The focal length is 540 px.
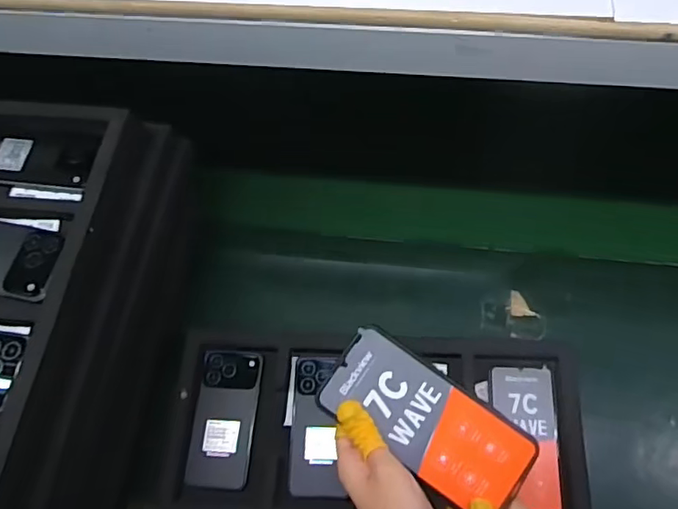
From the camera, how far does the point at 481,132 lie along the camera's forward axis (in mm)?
849

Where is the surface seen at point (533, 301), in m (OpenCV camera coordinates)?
(0.274, 0.065, 0.746)

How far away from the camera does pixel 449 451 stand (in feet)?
1.356

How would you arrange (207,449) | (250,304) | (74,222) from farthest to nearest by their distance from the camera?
(250,304) > (207,449) > (74,222)

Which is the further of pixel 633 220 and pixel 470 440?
pixel 633 220

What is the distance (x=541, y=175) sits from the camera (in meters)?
0.853

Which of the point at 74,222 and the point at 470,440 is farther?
the point at 74,222

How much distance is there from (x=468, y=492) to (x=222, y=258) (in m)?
0.486

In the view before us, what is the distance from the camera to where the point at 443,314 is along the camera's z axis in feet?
2.508

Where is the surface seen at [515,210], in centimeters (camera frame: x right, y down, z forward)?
(29.3, -7.3, 88.1)

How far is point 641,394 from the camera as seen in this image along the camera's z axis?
2.250 feet

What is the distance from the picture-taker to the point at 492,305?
74.9 cm

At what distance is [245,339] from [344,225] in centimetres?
23.9

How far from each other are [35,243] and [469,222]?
2.027 feet

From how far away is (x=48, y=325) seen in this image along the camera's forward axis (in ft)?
1.748

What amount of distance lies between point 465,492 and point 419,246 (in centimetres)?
48.7

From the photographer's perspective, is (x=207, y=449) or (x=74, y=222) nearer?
(x=74, y=222)

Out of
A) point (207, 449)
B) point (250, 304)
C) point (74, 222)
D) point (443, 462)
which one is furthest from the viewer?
point (250, 304)

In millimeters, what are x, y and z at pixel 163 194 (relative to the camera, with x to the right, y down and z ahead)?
(-217, -75, 690)

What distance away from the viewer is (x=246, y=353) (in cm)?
70.4

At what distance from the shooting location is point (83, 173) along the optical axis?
0.616m

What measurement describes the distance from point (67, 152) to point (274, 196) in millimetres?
277

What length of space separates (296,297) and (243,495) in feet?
0.884
